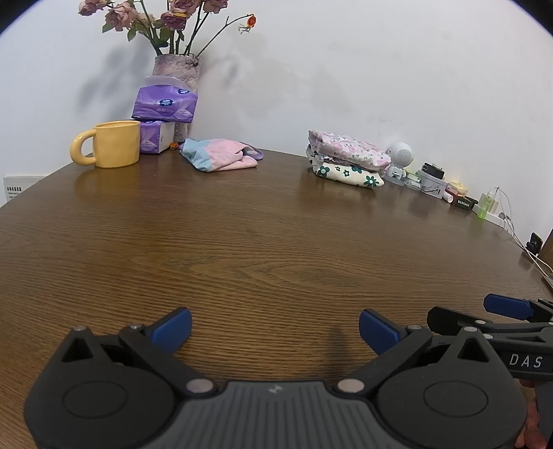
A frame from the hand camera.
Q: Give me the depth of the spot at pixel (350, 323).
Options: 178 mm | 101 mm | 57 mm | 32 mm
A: 178 mm
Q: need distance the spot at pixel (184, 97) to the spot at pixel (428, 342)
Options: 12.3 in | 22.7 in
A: 22.7 in
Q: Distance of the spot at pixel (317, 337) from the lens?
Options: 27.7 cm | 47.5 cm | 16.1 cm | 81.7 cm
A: 16.1 cm
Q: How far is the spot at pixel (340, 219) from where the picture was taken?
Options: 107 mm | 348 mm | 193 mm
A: 348 mm
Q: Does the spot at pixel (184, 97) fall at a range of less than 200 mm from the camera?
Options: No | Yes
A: No
